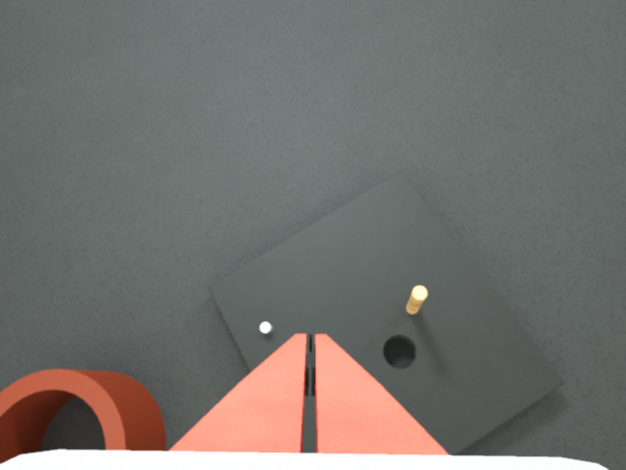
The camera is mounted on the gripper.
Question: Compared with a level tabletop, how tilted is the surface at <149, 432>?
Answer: Approx. 90 deg

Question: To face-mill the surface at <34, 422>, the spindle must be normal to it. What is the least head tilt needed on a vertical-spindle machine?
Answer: Approx. 90 deg

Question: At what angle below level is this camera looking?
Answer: Approx. 70 deg

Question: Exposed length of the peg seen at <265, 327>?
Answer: Approx. 0.6 cm

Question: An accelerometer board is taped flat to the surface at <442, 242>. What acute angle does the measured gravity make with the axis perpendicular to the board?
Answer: Approx. 0 deg

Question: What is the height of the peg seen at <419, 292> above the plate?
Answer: Approx. 4.8 cm

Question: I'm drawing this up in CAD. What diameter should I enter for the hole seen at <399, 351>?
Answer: Approx. 2.0 cm

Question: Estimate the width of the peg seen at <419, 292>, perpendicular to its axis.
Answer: Approx. 0.7 cm

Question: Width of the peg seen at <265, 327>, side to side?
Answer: Approx. 0.6 cm

